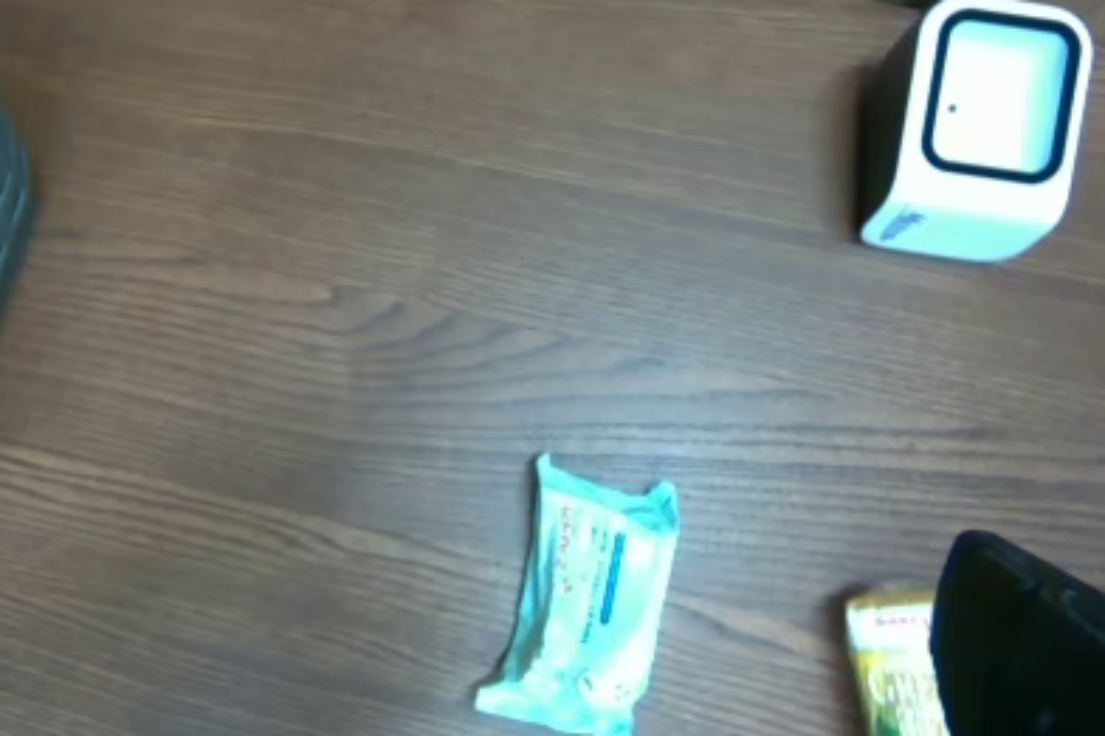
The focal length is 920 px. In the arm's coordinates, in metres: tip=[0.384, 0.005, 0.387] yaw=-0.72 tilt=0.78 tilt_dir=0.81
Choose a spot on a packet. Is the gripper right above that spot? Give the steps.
Packet: at (568, 689)
Where the gripper would land: (404, 569)
Error right in the picture ≈ 0.077 m
Error up in the picture ≈ -0.053 m
Picture right, in the arm's axes = (cos(yaw), sin(yaw)) = (cos(-0.72), sin(-0.72)) = (0.752, -0.659)
Picture up, in the arm's axes = (-sin(yaw), cos(yaw)) = (0.659, 0.752)
Move = error right * picture right + error up * picture up = 0.077 * (0.752, -0.659) + (-0.053) * (0.659, 0.752) = (0.023, -0.091) m
Goal = tip + move = (0.384, 0.005) + (0.023, -0.091) = (0.407, -0.086) m
Length of the move = sqrt(0.023^2 + (-0.091)^2) = 0.094 m
Lined up (within 0.02 m)? 0.094 >= 0.02, so no
